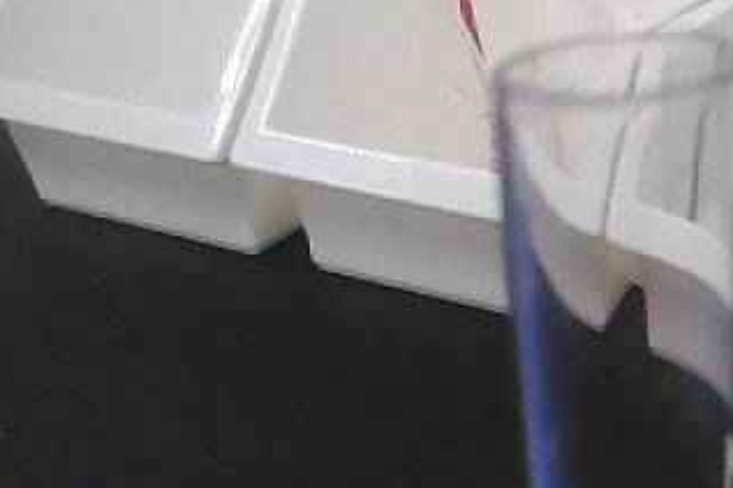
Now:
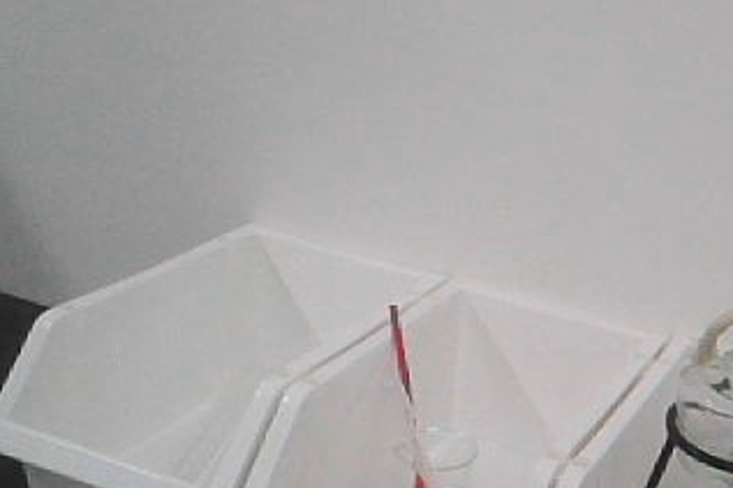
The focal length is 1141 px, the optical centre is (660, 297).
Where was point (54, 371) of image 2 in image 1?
[31, 15]
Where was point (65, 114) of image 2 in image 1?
out of view
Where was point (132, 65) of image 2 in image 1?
out of view
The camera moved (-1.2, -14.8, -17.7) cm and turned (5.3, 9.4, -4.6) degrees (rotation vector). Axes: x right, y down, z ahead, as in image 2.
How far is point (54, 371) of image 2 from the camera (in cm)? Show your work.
Same point in image 1: (31, 15)
Lens distortion: small
Without the rotation = (31, 15) rotated by (-5.3, -9.4, 4.6) degrees = (-198, 39)
Parallax in y = 39 - 371 = -332 px
Pixels from centre = 39 - 297 = -258 px
Depth = (focal length * move down - pixels from centre * move ahead) / parallax = (1141 * (-14.8) - (-258) * (-17.7)) / (-332) = (-16886.8 - 4566.6) / (-332) = -21453.4 / (-332) = 64.6 cm
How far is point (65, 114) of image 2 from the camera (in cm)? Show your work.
Same point in image 1: out of view, so can't triangulate
Depth ~ 83.9 cm
